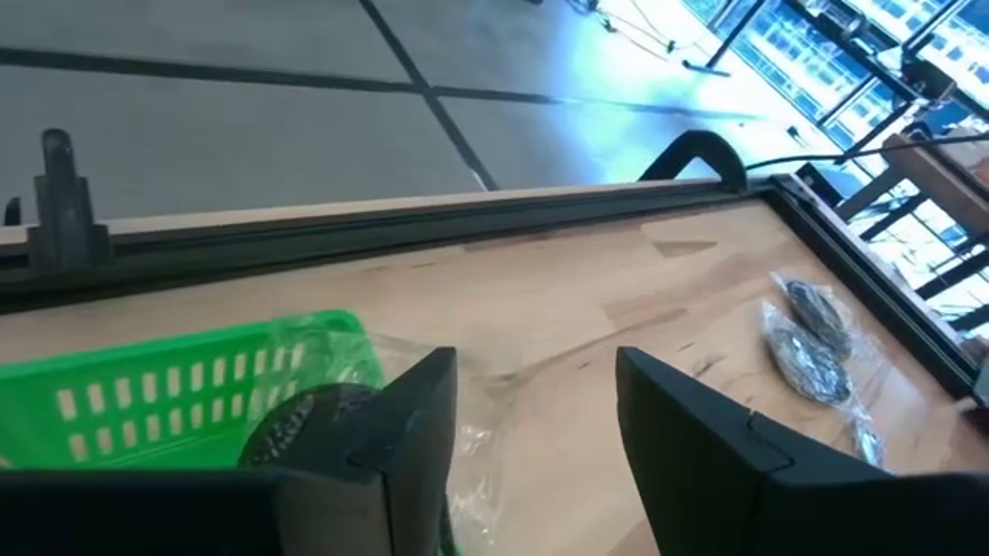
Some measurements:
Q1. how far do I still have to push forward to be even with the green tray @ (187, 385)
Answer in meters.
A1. It's 0.057 m.

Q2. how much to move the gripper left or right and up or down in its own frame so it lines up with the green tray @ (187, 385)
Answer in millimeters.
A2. Go 121 mm to the left and 39 mm down.

